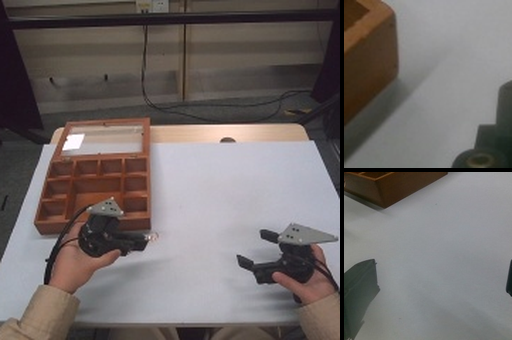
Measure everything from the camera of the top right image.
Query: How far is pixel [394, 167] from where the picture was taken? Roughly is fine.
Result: 0.17m
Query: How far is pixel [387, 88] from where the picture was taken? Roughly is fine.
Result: 0.18m
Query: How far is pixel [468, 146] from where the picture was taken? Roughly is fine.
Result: 0.17m
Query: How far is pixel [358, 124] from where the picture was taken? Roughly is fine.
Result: 0.17m
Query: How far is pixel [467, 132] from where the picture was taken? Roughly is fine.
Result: 0.17m
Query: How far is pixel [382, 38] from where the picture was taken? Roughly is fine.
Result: 0.15m
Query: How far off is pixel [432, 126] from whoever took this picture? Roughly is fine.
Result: 0.18m
